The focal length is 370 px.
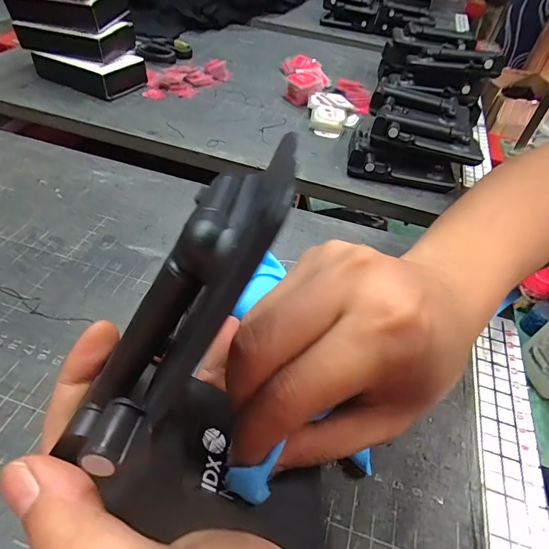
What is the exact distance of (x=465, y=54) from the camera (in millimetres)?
442

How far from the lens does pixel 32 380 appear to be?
0.686 feet

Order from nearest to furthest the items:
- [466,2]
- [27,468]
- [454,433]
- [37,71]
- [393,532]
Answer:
[27,468], [393,532], [454,433], [37,71], [466,2]

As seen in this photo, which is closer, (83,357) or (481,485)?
(83,357)

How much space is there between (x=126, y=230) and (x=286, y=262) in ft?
0.43

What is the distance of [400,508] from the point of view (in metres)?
0.18

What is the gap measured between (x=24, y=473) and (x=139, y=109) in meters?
0.42

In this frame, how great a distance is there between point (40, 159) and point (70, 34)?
0.555 ft

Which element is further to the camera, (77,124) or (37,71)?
(37,71)

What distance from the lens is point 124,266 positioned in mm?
272

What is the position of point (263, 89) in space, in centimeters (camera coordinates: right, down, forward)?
(-1.5, -25.0, 50.1)

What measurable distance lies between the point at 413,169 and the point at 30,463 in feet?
1.22

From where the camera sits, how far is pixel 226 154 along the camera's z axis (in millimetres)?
378

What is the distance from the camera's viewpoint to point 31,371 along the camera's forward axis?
0.21 metres

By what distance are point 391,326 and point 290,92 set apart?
1.437ft

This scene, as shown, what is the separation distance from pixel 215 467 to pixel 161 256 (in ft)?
0.57

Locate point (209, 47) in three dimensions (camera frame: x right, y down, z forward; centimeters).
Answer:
(-10.1, -35.0, 57.2)

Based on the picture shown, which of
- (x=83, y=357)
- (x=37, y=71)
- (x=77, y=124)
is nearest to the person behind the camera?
(x=83, y=357)

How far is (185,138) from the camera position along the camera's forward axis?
39.3 centimetres

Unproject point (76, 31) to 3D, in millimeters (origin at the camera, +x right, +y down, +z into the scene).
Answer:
(-219, -269, 409)

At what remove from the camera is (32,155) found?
0.35m

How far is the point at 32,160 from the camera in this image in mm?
348
